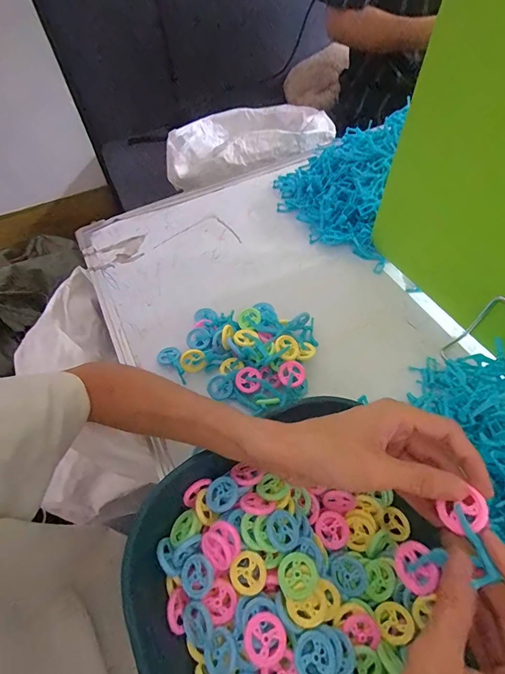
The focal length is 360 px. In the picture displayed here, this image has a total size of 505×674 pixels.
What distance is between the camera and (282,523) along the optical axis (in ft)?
0.97

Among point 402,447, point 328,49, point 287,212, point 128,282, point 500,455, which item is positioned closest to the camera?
point 402,447

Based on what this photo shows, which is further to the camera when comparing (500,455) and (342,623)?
(500,455)

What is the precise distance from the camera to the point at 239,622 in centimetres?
26.9

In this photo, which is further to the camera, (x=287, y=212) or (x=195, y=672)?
(x=287, y=212)

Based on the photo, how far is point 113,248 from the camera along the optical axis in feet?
1.89

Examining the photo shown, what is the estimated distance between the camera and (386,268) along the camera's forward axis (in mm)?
532

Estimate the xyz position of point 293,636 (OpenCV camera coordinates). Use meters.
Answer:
(0.030, 0.215, 0.260)

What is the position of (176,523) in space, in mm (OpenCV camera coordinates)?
(-65, 160, 310)

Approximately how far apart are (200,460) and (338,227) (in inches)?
15.89

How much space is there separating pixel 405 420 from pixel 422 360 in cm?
23.0

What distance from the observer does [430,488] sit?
0.23 m

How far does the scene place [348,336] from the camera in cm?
47.0

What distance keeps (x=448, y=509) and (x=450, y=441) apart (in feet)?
0.14

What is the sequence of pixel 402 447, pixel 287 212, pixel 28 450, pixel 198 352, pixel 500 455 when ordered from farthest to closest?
pixel 287 212 > pixel 198 352 > pixel 500 455 > pixel 28 450 > pixel 402 447

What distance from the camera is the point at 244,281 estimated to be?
52.3 cm

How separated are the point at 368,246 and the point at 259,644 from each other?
48.8cm

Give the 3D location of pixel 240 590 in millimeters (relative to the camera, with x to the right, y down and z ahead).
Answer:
(-9, 196, 279)

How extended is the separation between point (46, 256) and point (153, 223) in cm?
62.1

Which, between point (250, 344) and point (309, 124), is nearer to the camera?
point (250, 344)

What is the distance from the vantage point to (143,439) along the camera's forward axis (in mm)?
417

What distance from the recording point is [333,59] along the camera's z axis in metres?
1.16

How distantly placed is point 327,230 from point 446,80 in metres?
0.22
